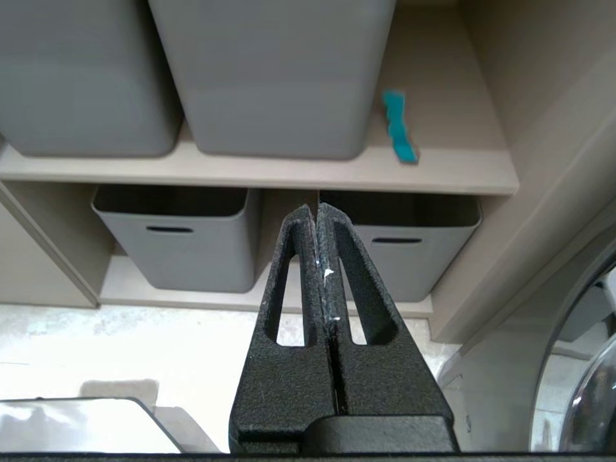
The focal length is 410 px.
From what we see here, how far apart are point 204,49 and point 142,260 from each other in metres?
0.494

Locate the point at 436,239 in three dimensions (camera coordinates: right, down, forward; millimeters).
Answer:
(207, 14, 692)

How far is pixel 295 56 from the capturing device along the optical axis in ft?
1.412

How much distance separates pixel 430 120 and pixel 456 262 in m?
0.284

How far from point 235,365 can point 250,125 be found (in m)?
0.549

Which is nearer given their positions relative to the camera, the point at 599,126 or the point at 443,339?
the point at 599,126

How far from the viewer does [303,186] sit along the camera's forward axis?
0.570m

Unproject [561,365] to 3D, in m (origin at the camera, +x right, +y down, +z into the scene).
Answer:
(0.265, 0.141, 0.452)

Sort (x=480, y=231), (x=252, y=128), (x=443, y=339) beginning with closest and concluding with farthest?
(x=252, y=128) < (x=480, y=231) < (x=443, y=339)

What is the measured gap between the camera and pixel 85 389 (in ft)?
2.707

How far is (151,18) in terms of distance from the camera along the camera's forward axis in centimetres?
44.0

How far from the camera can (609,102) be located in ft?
1.364

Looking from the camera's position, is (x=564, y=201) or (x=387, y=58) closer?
(x=564, y=201)

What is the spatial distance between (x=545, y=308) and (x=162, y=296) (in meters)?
0.733

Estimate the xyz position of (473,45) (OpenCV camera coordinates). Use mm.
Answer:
(285, -322, 740)

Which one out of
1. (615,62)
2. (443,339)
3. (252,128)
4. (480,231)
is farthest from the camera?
(443,339)

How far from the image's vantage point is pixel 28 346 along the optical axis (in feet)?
2.840

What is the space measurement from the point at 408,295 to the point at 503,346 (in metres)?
0.299

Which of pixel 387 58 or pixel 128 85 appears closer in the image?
pixel 128 85

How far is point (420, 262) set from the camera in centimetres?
75.9

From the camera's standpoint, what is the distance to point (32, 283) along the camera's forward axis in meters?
0.808

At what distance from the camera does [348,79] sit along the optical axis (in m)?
0.456

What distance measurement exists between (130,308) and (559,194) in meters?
0.846
